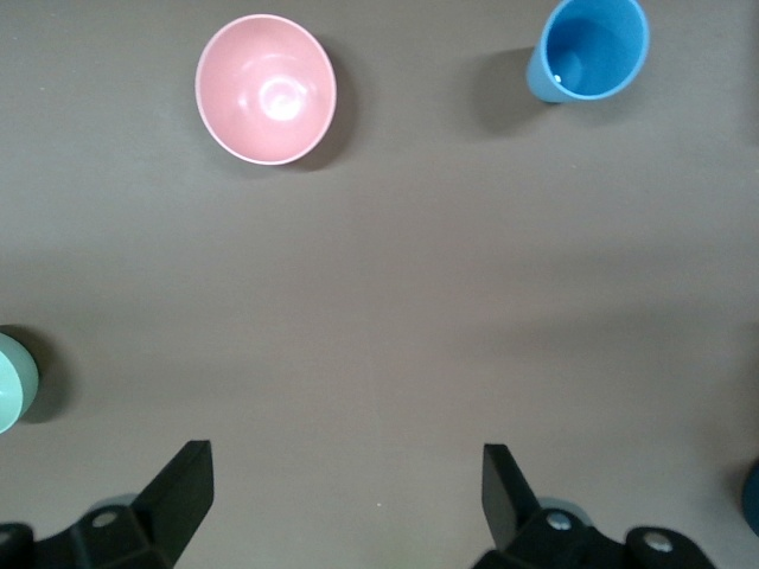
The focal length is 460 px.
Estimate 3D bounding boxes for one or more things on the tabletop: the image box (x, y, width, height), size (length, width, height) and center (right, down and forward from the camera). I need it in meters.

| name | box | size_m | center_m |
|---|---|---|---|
| pink bowl | [196, 14, 141, 151] | [0.133, 0.132, 0.050] | [-0.110, -0.192, 0.468] |

